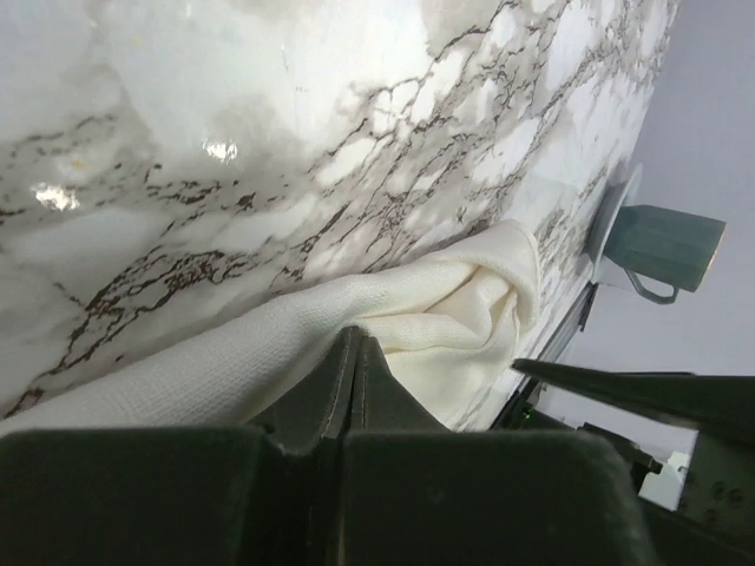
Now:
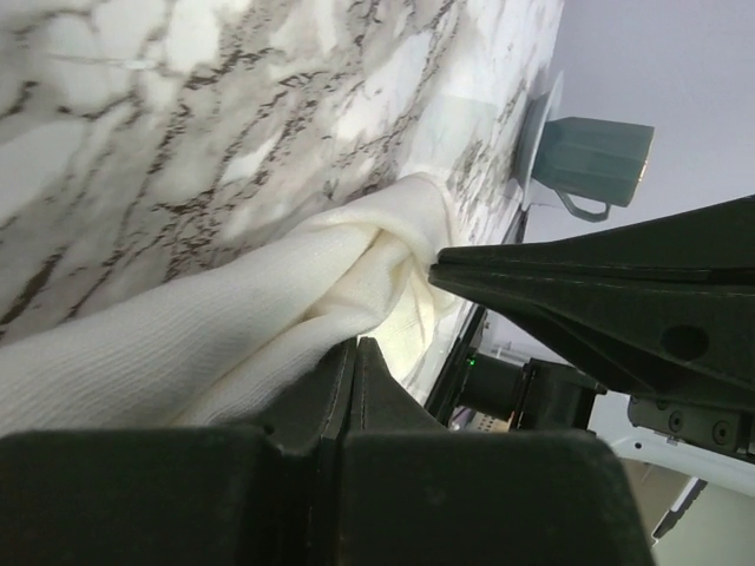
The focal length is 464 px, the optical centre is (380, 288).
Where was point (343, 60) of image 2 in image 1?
[485, 129]
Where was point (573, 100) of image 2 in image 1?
[651, 189]
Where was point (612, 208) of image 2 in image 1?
[680, 292]
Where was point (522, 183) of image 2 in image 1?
[593, 258]
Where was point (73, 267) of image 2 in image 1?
[349, 214]
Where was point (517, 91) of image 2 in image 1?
[598, 175]
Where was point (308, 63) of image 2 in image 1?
[467, 127]
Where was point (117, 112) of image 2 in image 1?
[386, 138]
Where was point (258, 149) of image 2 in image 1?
[433, 174]
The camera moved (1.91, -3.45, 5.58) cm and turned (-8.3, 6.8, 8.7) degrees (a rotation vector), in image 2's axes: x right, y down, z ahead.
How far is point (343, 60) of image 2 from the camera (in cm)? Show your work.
Match in image 1: (485, 129)
Lens distortion: small
Without the rotation = (485, 129) rotated by (8.3, -6.8, -8.7) degrees = (402, 42)
Shift in x = 402 - 343 = 59 px
Pixels from centre = 402 - 380 = 22 px
Depth = (focal length · move right - pixels from centre · move ahead) / shift = (464 · 1.91 - 22 · 5.58) / 59 = (886.24 - 122.76) / 59 = 763.48 / 59 = 12.9 cm
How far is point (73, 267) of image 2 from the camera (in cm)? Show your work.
Match in image 1: (349, 214)
Lens distortion: small
Without the rotation = (349, 214) rotated by (8.3, -6.8, -8.7) degrees = (274, 151)
Shift in x = 274 - 73 = 201 px
Pixels from centre = 274 - 380 = -106 px
Depth = (focal length · move right - pixels from centre · move ahead) / shift = (464 · 1.91 - (-106) · 5.58) / 201 = (886.24 - (-591.48)) / 201 = 1477.72 / 201 = 7.4 cm
